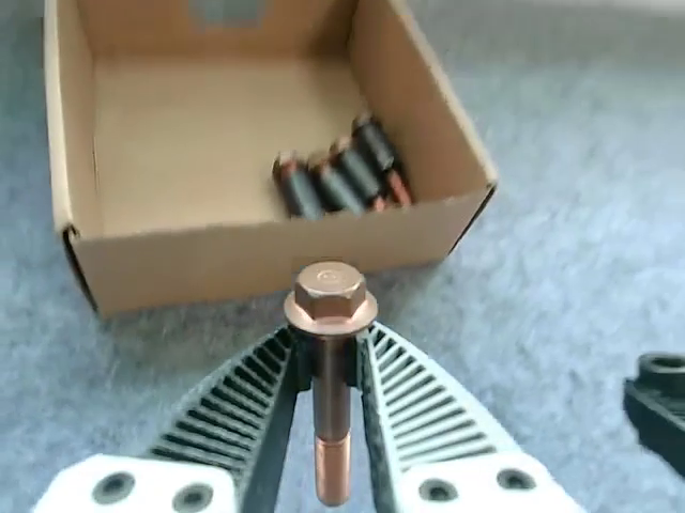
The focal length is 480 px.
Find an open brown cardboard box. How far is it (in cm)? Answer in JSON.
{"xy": [269, 258], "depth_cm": 20.3}
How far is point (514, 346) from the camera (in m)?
0.250
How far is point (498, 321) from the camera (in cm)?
25.6
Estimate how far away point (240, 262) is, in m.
0.200
